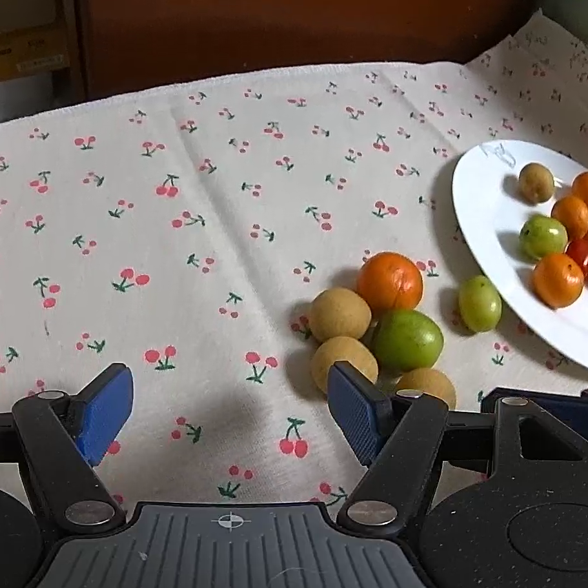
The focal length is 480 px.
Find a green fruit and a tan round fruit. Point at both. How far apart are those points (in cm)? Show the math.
Green fruit: at (408, 339), depth ≈ 19.7 cm
Tan round fruit: at (336, 312), depth ≈ 20.9 cm
Offset across the image ≈ 3.2 cm
Depth offset = 20.9 − 19.7 = 1.2 cm
Total distance = √(offset across the image² + depth offset²) = √(3.2² + 1.2²) = 3.4 cm
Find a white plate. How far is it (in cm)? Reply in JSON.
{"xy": [490, 208], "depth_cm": 28.7}
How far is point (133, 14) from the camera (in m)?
0.343
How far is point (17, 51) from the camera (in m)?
0.461
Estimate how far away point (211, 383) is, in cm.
20.3
